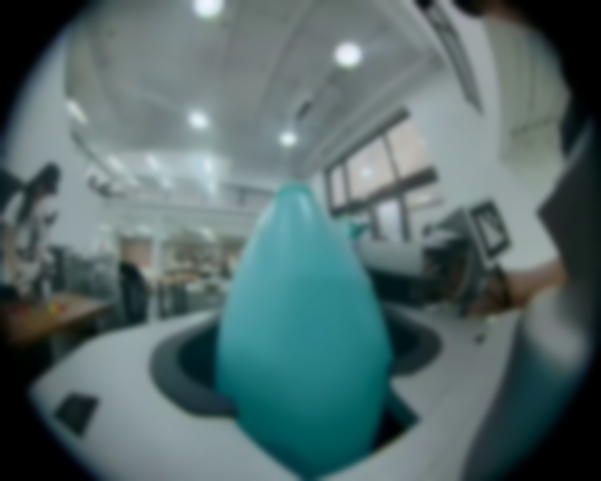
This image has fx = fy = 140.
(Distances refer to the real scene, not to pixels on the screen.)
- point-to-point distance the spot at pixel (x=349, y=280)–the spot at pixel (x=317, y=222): 0.036 m
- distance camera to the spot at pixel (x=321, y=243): 0.070 m
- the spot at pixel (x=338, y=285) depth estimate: 0.061 m
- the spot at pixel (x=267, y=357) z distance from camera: 0.048 m
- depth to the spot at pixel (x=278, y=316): 0.055 m
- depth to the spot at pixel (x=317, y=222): 0.079 m
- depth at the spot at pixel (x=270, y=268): 0.067 m
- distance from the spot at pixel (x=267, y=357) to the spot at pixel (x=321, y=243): 0.057 m
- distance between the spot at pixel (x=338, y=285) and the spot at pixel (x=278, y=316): 0.030 m
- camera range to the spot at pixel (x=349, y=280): 0.063 m
